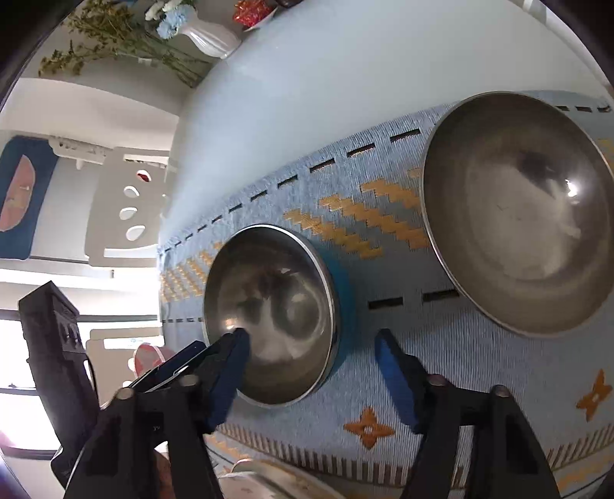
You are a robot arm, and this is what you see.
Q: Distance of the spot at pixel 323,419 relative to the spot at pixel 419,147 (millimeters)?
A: 235 mm
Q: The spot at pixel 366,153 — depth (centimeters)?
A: 17.3 cm
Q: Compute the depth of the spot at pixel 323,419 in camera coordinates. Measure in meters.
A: 0.177 m
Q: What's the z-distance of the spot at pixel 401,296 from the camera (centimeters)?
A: 15.2 cm
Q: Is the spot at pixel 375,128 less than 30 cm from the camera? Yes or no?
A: yes
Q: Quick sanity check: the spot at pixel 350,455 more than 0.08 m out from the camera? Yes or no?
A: yes
